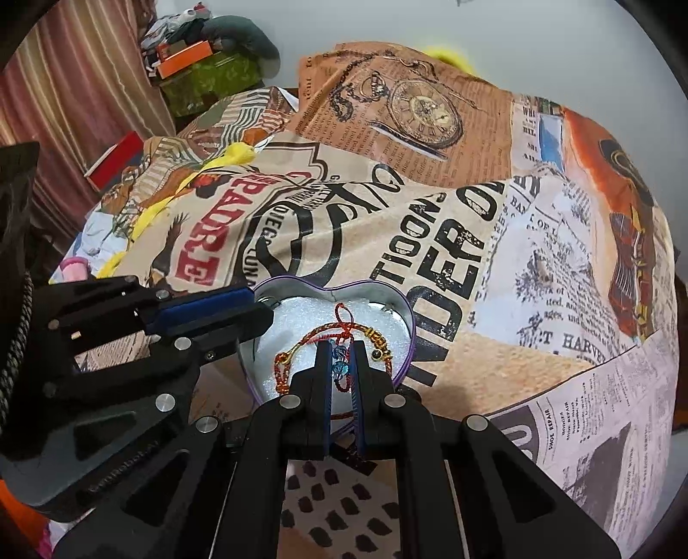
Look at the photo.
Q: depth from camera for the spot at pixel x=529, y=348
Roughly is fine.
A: The spot at pixel x=529, y=348 sits about 13 cm away.
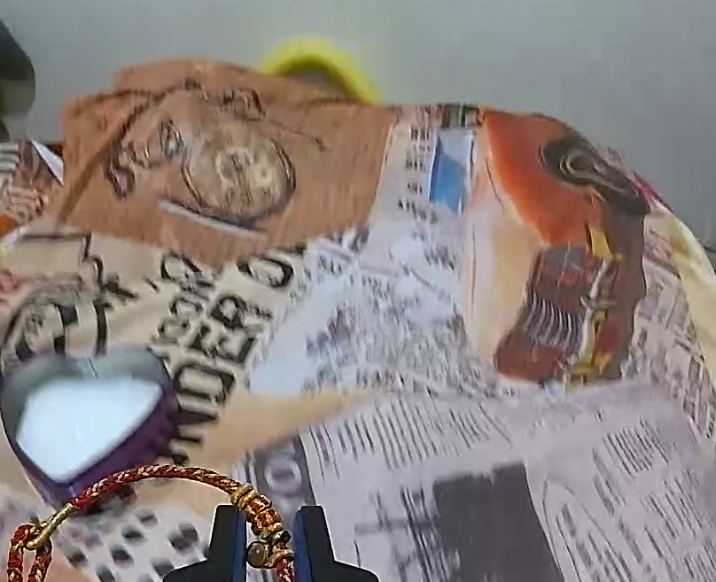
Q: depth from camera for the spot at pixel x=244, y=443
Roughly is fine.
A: The spot at pixel x=244, y=443 sits about 27 cm away.
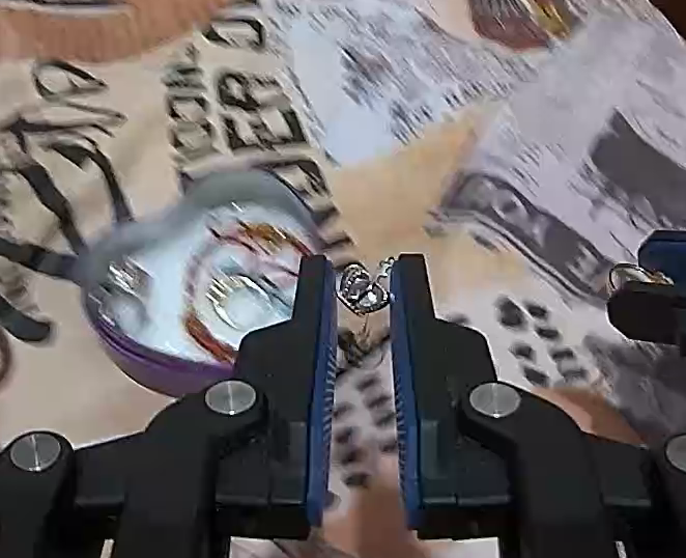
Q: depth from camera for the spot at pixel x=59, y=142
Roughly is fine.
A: The spot at pixel x=59, y=142 sits about 31 cm away.
